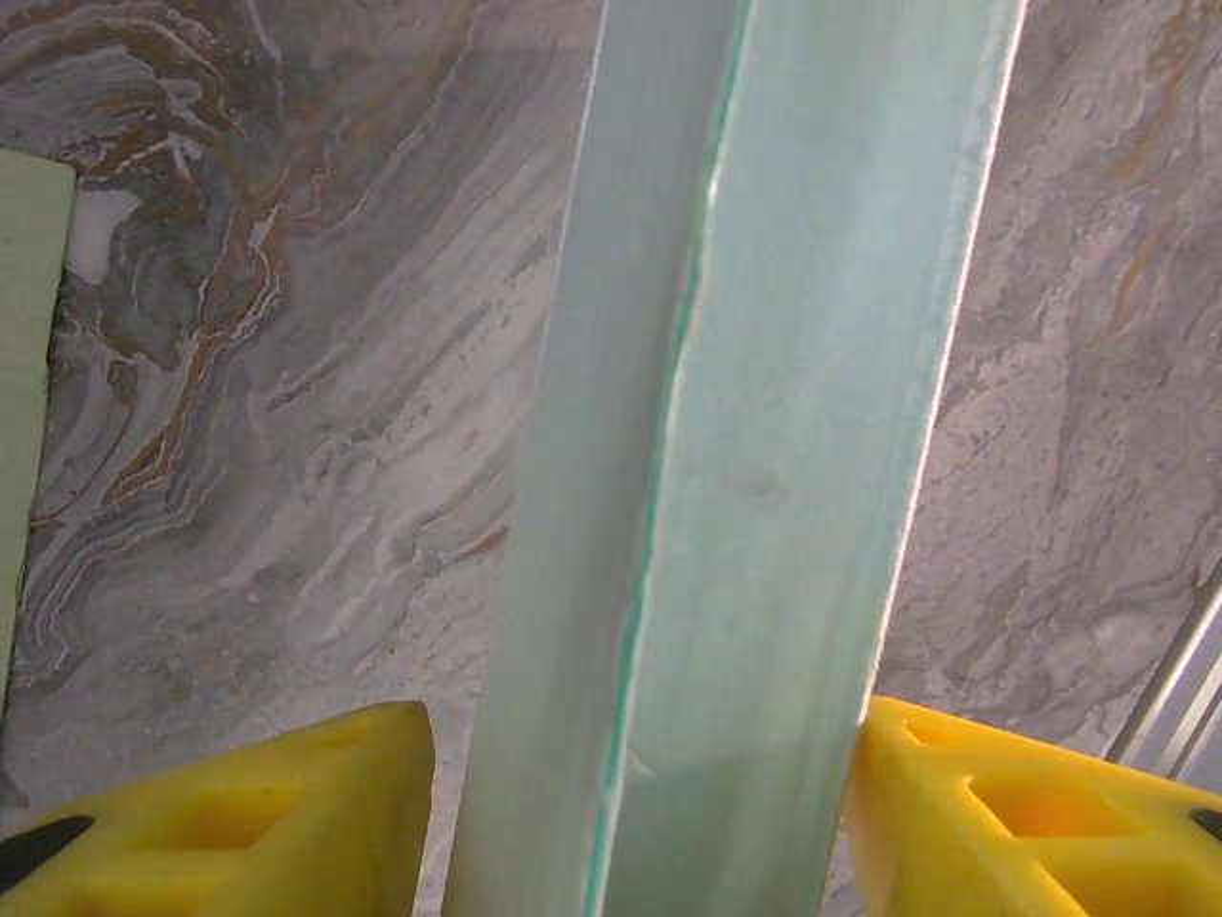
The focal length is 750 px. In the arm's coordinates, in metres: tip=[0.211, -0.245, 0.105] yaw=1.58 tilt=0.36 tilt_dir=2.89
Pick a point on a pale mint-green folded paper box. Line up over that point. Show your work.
Pale mint-green folded paper box: at (764, 421)
Going straight down, the gripper lands at: (630, 741)
Error right in the picture ≈ 0.012 m
Error up in the picture ≈ 0.040 m
Picture right, in the arm's axes = (cos(yaw), sin(yaw)) = (cos(1.58), sin(1.58)) = (-0.009, 1.000)
Picture up, in the arm's axes = (-sin(yaw), cos(yaw)) = (-1.000, -0.009)
Move = error right × picture right + error up × picture up = 0.012 × (-0.009, 1.000) + 0.040 × (-1.000, -0.009) = (-0.040, 0.012) m
New position = tip + move = (0.211, -0.245) + (-0.040, 0.012) = (0.171, -0.233) m
Distance to move = √((-0.040)² + 0.012²) = 0.042 m
Already lined up (within 0.02 m)? 0.042 ≥ 0.02, so no
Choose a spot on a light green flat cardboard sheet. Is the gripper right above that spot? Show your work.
Light green flat cardboard sheet: at (23, 383)
Going straight down, the gripper lands at: (630, 741)
Error right in the picture ≈ -0.126 m
Error up in the picture ≈ 0.045 m
Picture right, in the arm's axes = (cos(yaw), sin(yaw)) = (cos(1.58), sin(1.58)) = (-0.009, 1.000)
Picture up, in the arm's axes = (-sin(yaw), cos(yaw)) = (-1.000, -0.009)
Move = error right × picture right + error up × picture up = -0.126 × (-0.009, 1.000) + 0.045 × (-1.000, -0.009) = (-0.044, -0.126) m
New position = tip + move = (0.211, -0.245) + (-0.044, -0.126) = (0.167, -0.371) m
Distance to move = √((-0.044)² + (-0.126)²) = 0.133 m
Lined up (within 0.02 m)? 0.133 ≥ 0.02, so no
